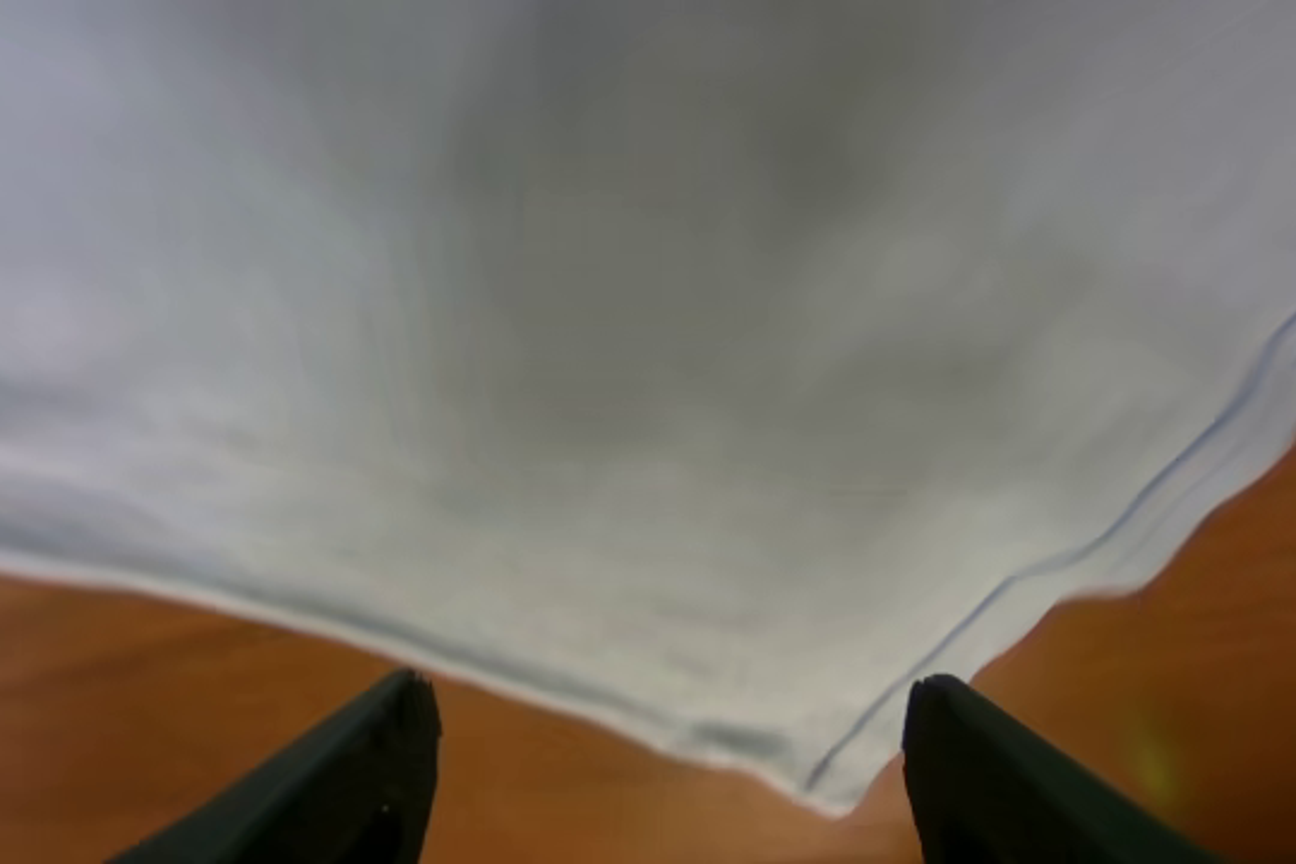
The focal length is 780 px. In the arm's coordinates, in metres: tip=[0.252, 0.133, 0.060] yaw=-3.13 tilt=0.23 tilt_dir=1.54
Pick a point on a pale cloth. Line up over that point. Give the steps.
Pale cloth: at (620, 351)
Where the gripper would land: (675, 390)
Offset right in the picture ≈ -0.010 m
Offset up in the picture ≈ 0.008 m
Picture right, in the arm's axes = (cos(yaw), sin(yaw)) = (cos(-3.13), sin(-3.13)) = (-1.000, -0.012)
Picture up, in the arm's axes = (-sin(yaw), cos(yaw)) = (0.012, -1.000)
Move = offset right × picture right + offset up × picture up = -0.010 × (-1.000, -0.012) + 0.008 × (0.012, -1.000) = (0.010, -0.008) m
Target = tip + move = (0.252, 0.133) + (0.010, -0.008) = (0.262, 0.125) m
Distance to move = √(0.010² + (-0.008)²) = 0.013 m
Lined up already (within 0.02 m)? 0.013 < 0.02, so yes
